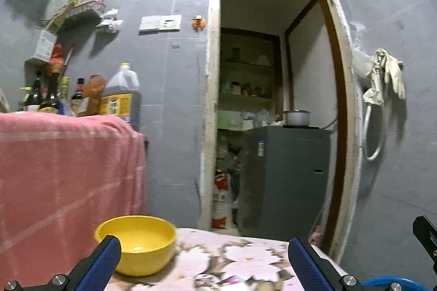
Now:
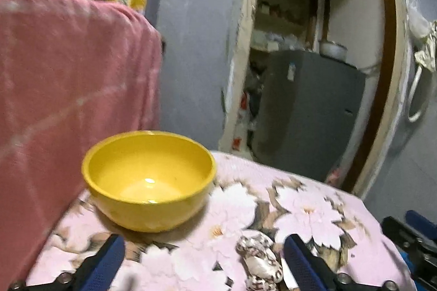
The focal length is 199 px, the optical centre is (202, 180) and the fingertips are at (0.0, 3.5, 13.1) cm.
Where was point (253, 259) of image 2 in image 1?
[201, 287]
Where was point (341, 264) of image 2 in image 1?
[277, 290]
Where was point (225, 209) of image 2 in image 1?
[187, 263]
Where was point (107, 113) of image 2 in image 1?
[107, 202]
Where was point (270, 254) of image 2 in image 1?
[214, 285]
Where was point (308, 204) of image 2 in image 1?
[248, 255]
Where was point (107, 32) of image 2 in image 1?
[105, 146]
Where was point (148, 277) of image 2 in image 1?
out of view
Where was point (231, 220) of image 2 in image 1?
[191, 270]
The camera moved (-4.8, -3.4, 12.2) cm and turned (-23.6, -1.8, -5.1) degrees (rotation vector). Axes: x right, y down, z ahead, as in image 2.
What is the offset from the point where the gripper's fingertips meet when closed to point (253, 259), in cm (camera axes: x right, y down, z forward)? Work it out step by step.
Same point in image 1: (201, 287)
Lens distortion: too large to triangulate
Depth by eye ≈ 16.8 cm
Right of the camera ≈ 4.7 cm
Down from the camera ≈ 7.2 cm
From the fingertips = (right, down, depth) - fingertips = (4.7, 7.2, 16.8) - (0.0, 3.5, 13.1) = (4.7, 3.7, 3.7) cm
Between the fingers? no
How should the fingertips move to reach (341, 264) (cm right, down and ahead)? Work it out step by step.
Same point in image 1: (277, 290)
Lens distortion: too large to triangulate
Depth by eye ≈ 17.3 cm
Right of the camera ≈ 16.1 cm
Down from the camera ≈ 9.7 cm
From the fingertips = (right, down, depth) - fingertips = (16.1, 9.7, 17.3) - (0.0, 3.5, 13.1) = (16.1, 6.2, 4.2) cm
Between the fingers? no
